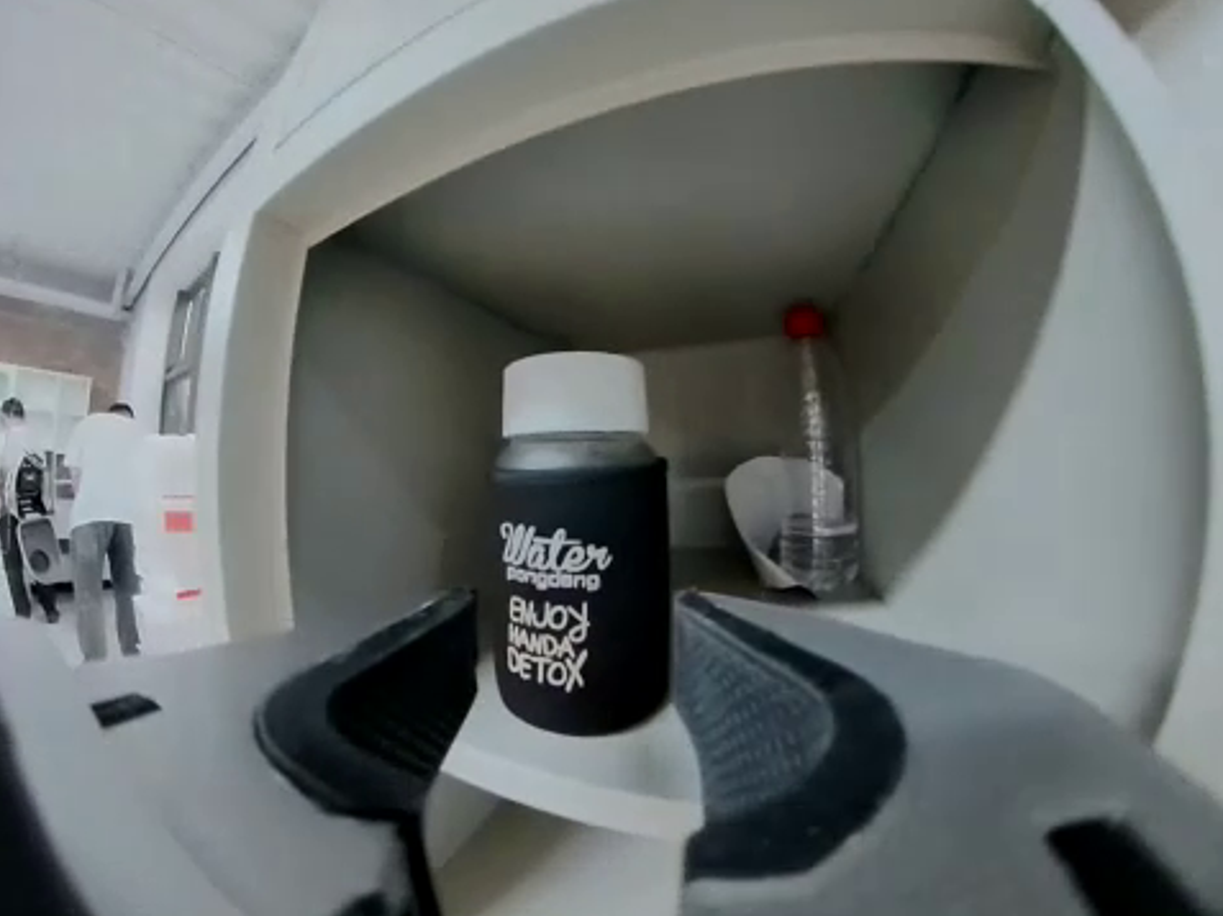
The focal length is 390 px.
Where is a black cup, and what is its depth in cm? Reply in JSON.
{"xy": [580, 583], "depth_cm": 13.5}
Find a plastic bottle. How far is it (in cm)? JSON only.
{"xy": [803, 450], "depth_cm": 31.2}
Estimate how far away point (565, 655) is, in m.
0.132
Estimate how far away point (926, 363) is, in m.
0.151
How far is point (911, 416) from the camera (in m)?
0.171
